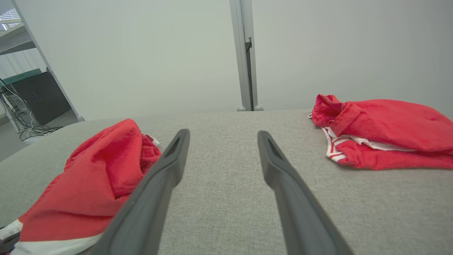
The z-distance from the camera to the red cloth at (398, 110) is 0.265 m.
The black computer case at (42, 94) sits 1.605 m from the camera.
